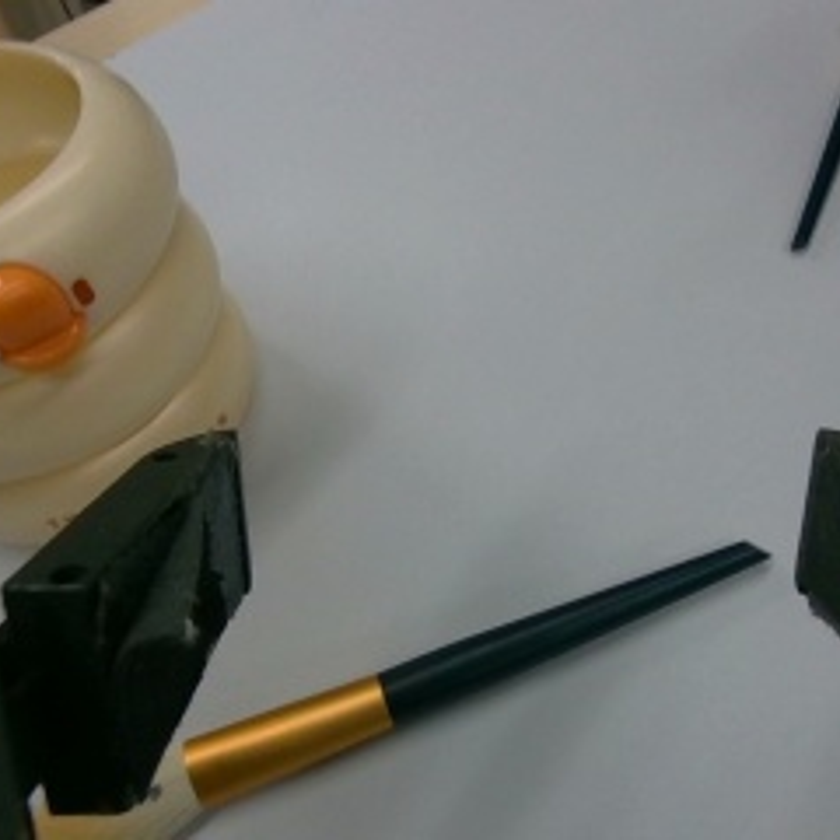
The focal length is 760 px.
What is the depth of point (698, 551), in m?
0.200
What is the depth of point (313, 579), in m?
0.201
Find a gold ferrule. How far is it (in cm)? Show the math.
Location: (271, 743)
Edges: (189, 778), (387, 706)
Apparent size = sqrt((387 - 189)**2 + (778 - 706)**2) = 211 px
Actual size ~ 4.5 cm
Distance = focal length * actual size / apparent size = 760 * 4.5 / 211 = 16.2 cm
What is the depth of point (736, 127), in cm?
30.6
